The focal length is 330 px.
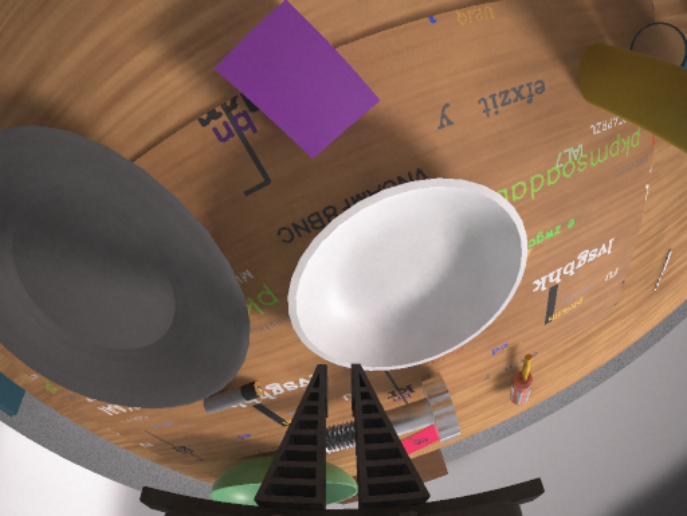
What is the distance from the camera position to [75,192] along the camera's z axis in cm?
9.3

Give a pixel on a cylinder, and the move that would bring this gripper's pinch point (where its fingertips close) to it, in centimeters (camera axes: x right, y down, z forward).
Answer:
[638,90], offset (10.5, -10.4, -5.1)

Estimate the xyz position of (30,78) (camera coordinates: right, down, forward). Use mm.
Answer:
(-114, -65, 68)

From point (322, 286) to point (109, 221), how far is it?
0.301 feet

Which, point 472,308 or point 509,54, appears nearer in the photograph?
point 509,54

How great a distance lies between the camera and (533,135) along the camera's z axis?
116 millimetres

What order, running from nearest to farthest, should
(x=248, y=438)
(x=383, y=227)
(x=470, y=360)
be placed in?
(x=383, y=227) → (x=470, y=360) → (x=248, y=438)

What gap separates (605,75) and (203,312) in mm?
192

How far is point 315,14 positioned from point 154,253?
0.346 ft

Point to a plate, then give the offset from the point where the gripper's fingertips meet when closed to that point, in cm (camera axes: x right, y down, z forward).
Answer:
[112, 277], offset (-10.1, -3.7, -0.2)

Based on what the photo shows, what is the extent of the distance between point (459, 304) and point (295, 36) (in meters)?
0.137

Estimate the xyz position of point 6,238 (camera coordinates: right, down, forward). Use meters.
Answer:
(-0.155, -0.009, 0.095)

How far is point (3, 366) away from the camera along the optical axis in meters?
0.155

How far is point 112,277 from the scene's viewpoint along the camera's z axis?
12.1 cm

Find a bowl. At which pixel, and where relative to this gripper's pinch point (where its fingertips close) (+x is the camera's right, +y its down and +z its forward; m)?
(408, 274), offset (0.031, -0.038, 0.024)

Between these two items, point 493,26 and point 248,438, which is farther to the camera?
point 248,438

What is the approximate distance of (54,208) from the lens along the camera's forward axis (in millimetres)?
96

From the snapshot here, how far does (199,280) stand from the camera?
0.119 m

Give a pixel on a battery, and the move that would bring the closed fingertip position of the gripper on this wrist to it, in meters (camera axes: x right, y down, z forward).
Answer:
(234,397), offset (-0.065, 0.040, 0.059)

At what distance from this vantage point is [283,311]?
0.154 m

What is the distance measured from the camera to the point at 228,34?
0.267 ft

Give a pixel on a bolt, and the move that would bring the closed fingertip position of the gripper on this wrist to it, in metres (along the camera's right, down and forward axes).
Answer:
(409, 417), offset (0.045, 0.057, 0.070)

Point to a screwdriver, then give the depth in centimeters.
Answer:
(522, 383), 23.4 centimeters
